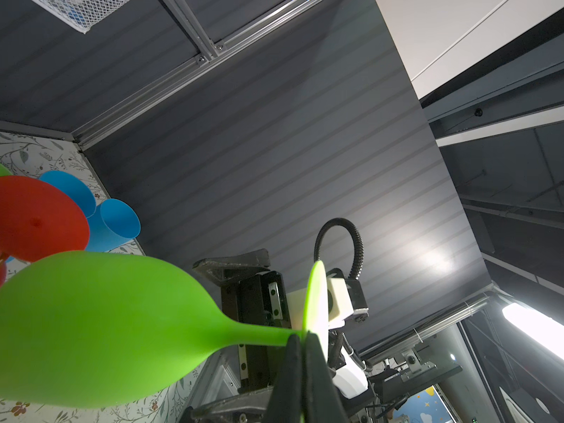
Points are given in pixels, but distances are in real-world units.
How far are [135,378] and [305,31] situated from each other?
807mm

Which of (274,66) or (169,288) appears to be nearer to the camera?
(169,288)

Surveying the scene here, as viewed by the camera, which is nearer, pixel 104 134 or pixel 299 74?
pixel 299 74

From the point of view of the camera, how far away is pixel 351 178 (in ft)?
2.374

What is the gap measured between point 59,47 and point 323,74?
58.6 centimetres

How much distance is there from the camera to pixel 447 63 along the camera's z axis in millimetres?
1904

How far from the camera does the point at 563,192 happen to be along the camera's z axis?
215.6 cm

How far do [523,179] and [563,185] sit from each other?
398mm

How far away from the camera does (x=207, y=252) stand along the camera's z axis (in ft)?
2.602

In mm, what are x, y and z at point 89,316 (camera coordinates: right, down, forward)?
(-90, 46, 119)

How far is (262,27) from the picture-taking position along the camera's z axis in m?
0.677

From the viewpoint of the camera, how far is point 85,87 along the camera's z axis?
610 millimetres

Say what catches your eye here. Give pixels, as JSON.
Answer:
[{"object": "blue cup", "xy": [113, 223]}, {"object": "red glass", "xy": [31, 218]}]

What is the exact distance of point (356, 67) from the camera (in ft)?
2.236

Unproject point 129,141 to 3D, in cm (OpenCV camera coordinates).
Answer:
(-46.0, -19.9, 76.5)

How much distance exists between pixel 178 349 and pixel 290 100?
699 mm

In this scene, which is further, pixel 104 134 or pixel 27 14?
pixel 104 134

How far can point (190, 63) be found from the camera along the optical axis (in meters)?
0.695
